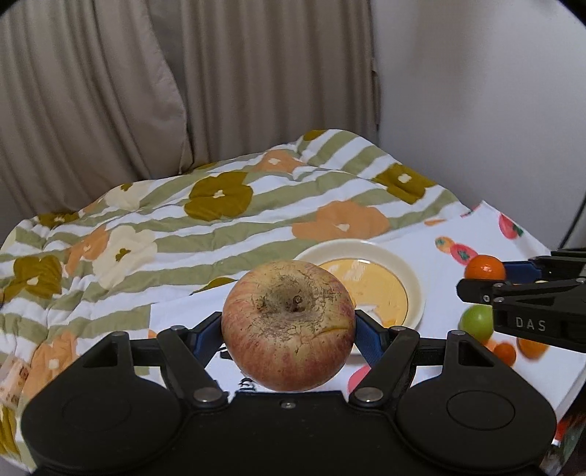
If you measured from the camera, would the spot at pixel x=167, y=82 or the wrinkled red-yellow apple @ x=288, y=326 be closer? the wrinkled red-yellow apple @ x=288, y=326
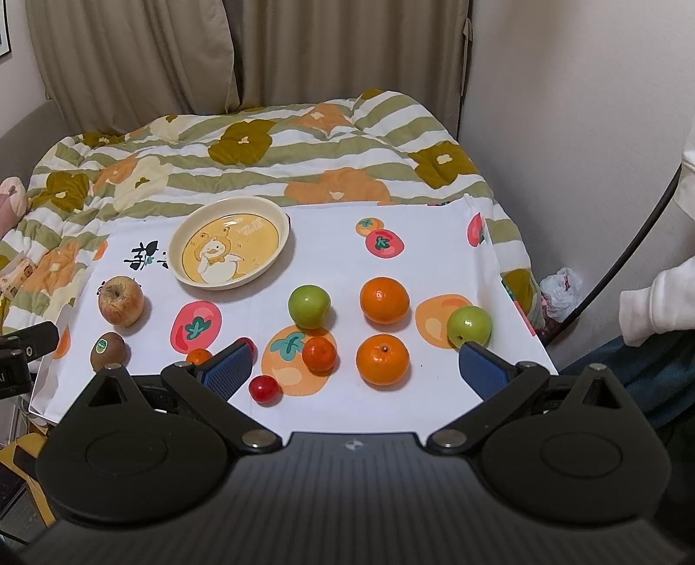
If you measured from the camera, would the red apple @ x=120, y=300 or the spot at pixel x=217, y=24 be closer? the red apple @ x=120, y=300
